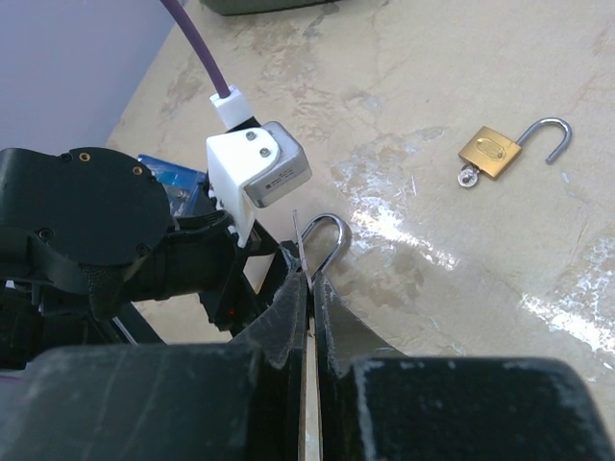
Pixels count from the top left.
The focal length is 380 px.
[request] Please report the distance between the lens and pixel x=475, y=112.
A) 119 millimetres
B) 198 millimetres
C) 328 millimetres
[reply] C
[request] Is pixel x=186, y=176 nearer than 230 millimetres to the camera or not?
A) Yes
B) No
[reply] B
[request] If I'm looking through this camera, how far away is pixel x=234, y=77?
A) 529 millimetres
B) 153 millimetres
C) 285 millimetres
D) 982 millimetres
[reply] A
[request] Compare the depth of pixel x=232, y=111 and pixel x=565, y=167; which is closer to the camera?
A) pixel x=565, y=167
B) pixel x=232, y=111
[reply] B
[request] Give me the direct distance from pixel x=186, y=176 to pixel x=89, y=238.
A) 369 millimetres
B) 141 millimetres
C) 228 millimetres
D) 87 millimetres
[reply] A
